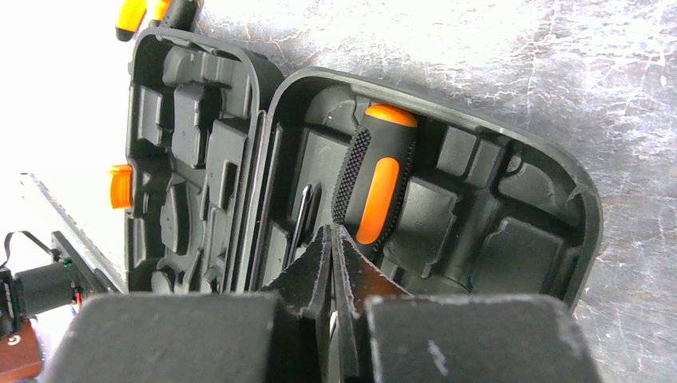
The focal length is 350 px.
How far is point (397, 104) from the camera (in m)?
0.137
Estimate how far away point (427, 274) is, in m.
0.142
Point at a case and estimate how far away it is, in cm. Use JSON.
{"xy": [240, 131], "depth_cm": 19.9}
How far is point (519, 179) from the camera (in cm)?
13.3
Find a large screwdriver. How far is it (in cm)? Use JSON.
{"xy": [374, 173], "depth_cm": 14.2}
